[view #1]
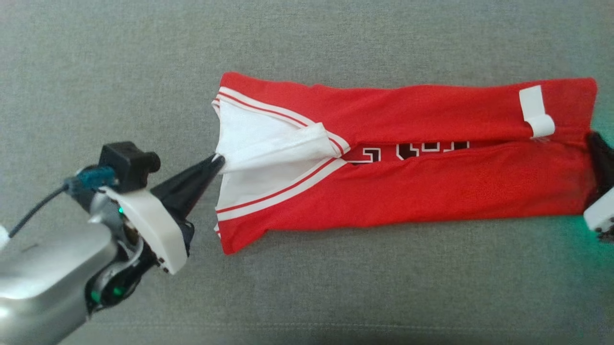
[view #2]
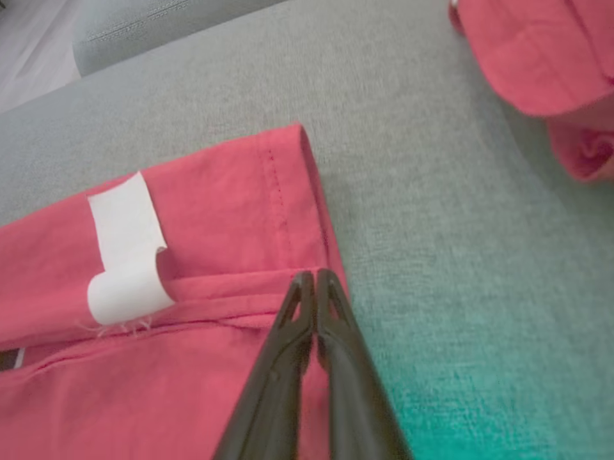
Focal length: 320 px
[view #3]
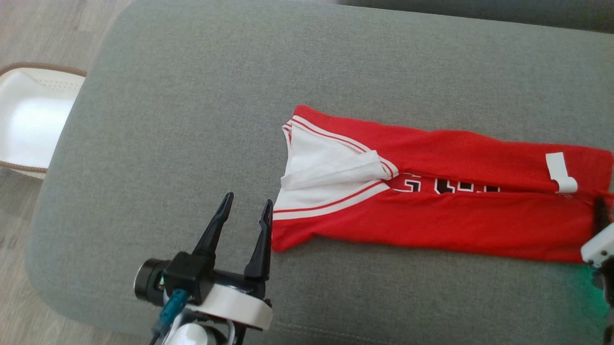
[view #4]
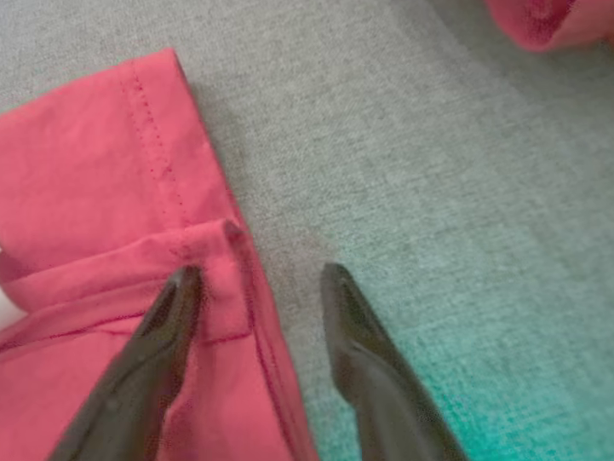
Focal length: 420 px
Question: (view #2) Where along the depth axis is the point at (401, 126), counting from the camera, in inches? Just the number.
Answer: 5.6

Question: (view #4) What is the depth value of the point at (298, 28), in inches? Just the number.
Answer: 5.3

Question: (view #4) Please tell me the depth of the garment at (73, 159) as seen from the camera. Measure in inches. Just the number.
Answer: 4.3

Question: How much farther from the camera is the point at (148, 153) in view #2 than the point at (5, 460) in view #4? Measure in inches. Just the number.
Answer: 3.6

